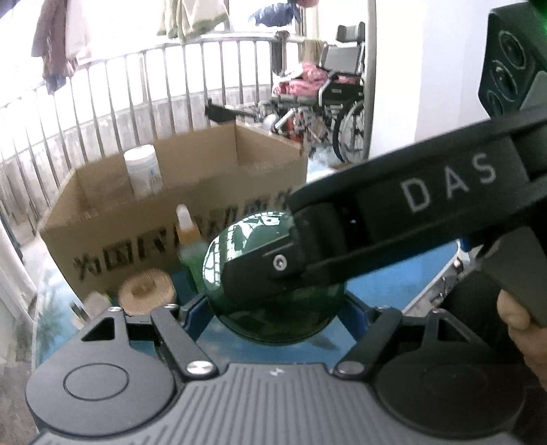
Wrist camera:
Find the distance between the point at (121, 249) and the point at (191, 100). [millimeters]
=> 1879 mm
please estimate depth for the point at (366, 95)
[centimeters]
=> 127.8 cm
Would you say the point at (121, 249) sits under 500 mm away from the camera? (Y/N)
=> Y
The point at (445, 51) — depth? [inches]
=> 30.0 in
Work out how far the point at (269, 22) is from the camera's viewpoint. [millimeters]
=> 1319 mm
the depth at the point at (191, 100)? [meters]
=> 1.710 m
